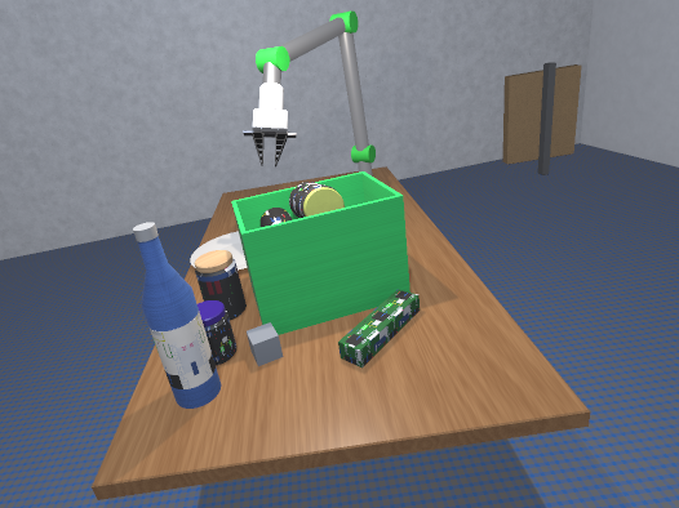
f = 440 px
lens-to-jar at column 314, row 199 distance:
0.79 m
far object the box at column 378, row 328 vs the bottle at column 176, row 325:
the box
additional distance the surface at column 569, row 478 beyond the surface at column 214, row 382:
0.51 m
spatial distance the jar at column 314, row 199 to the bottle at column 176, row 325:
0.33 m
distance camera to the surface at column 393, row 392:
0.68 m
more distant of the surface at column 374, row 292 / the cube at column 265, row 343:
the surface at column 374, row 292
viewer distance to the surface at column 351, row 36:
1.14 m
